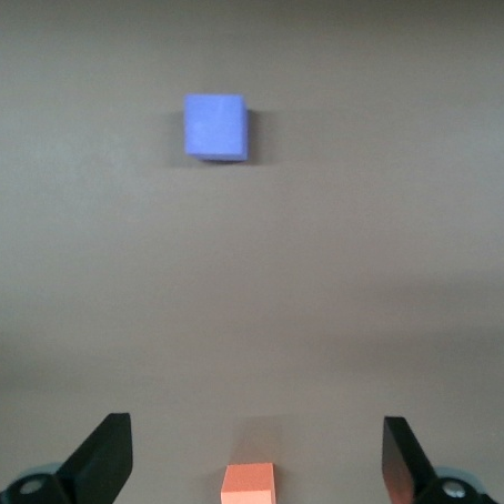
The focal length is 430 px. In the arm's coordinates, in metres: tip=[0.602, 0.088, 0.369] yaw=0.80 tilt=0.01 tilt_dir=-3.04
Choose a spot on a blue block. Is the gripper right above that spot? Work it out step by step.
Blue block: pixel (215, 117)
Going straight down, the gripper lands at: (279, 283)
Gap right in the picture ≈ -0.062 m
Gap up in the picture ≈ 0.185 m
Picture right, in the arm's axes = (cos(yaw), sin(yaw)) = (cos(0.80), sin(0.80)) = (0.697, 0.717)
Picture up, in the arm's axes = (-sin(yaw), cos(yaw)) = (-0.717, 0.697)
Move = gap right * picture right + gap up * picture up = -0.062 * (0.697, 0.717) + 0.185 * (-0.717, 0.697) = (-0.176, 0.084) m
New position = tip + move = (0.602, 0.088) + (-0.176, 0.084) = (0.426, 0.172) m
Distance to move = sqrt((-0.176)^2 + 0.084^2) = 0.195 m
Lined up (within 0.02 m)? 0.195 >= 0.02, so no
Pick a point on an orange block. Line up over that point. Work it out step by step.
Orange block: pixel (248, 494)
Going straight down, the gripper lands at: (279, 283)
Gap right in the picture ≈ -0.043 m
Gap up in the picture ≈ -0.249 m
Picture right, in the arm's axes = (cos(yaw), sin(yaw)) = (cos(0.80), sin(0.80)) = (0.697, 0.717)
Picture up, in the arm's axes = (-sin(yaw), cos(yaw)) = (-0.717, 0.697)
Move = gap right * picture right + gap up * picture up = -0.043 * (0.697, 0.717) + (-0.249) * (-0.717, 0.697) = (0.149, -0.204) m
New position = tip + move = (0.602, 0.088) + (0.149, -0.204) = (0.751, -0.116) m
Distance to move = sqrt(0.149^2 + (-0.204)^2) = 0.253 m
Lined up before moving (within 0.02 m)? 0.253 >= 0.02, so no
